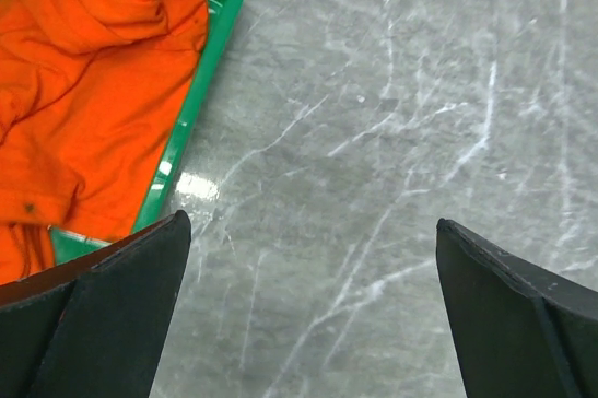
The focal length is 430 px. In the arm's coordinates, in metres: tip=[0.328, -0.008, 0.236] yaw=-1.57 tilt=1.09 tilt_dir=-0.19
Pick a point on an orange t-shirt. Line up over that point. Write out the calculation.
Orange t-shirt: at (91, 55)
Where the gripper would land: (231, 240)
Gap right in the picture ~ -0.115 m
Gap up in the picture ~ 0.134 m
Picture right, in the arm's axes = (cos(yaw), sin(yaw)) = (cos(-1.57), sin(-1.57)) = (0.001, -1.000)
Picture up, in the arm's axes = (-sin(yaw), cos(yaw)) = (1.000, 0.001)
Move = gap right * picture right + gap up * picture up = -0.115 * (0.001, -1.000) + 0.134 * (1.000, 0.001) = (0.134, 0.115) m
New position = tip + move = (0.328, -0.008) + (0.134, 0.115) = (0.462, 0.107) m
Length of the move = sqrt(0.134**2 + 0.115**2) = 0.177 m
Already lined up (within 0.02 m)? 0.177 >= 0.02, so no
